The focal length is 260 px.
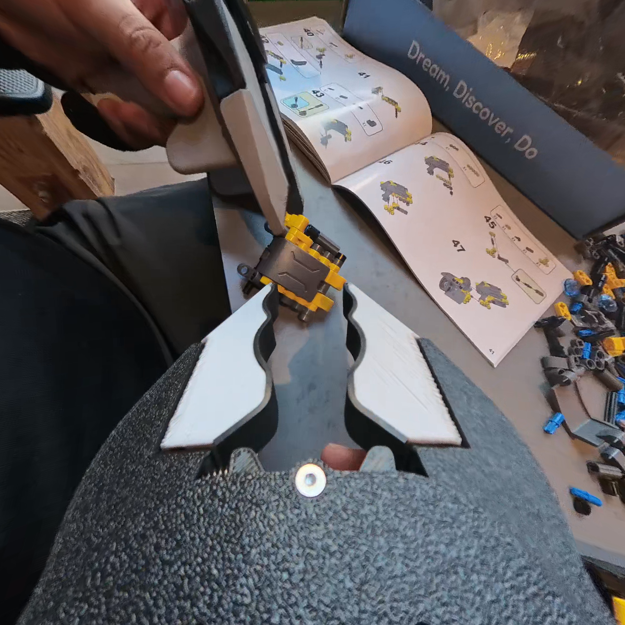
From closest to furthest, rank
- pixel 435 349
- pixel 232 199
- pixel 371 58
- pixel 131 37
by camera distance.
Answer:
pixel 435 349 < pixel 131 37 < pixel 232 199 < pixel 371 58

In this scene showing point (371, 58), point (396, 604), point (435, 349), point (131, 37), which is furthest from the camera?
point (371, 58)

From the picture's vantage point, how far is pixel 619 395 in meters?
0.188

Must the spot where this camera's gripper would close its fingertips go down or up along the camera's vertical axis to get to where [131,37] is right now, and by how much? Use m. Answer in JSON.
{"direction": "up", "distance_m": 0.114}

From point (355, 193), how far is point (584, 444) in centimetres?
23.2

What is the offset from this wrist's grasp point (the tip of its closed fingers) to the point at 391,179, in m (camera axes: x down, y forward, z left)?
(-0.091, 0.054, -0.063)

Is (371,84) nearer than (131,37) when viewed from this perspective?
No

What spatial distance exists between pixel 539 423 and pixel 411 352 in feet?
0.517

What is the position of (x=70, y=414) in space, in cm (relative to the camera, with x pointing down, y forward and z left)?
(4.7, 12.2, 11.2)

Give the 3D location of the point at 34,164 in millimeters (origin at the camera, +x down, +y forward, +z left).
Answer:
(-369, 653, 692)

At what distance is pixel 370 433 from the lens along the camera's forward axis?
7.0 cm

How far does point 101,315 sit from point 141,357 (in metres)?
0.036

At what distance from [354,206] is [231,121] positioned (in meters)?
0.112

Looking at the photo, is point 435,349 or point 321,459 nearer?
point 435,349

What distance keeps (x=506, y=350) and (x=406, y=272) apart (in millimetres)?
89

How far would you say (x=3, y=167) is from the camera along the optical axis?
2.093ft

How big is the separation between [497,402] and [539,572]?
6.37 inches

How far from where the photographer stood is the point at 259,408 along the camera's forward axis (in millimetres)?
70

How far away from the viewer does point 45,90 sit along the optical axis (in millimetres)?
229

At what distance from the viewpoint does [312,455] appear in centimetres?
14.6

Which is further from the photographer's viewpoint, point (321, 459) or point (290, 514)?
point (321, 459)

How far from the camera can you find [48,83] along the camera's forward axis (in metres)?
0.161

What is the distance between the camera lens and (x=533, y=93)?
0.659 feet

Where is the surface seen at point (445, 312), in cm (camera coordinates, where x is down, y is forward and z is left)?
(0.0, 19.0, -9.7)

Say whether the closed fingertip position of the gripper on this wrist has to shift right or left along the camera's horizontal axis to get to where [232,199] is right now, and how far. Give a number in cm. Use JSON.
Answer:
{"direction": "left", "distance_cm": 5.8}

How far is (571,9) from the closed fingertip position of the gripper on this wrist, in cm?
30.7

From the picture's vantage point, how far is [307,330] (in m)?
0.169
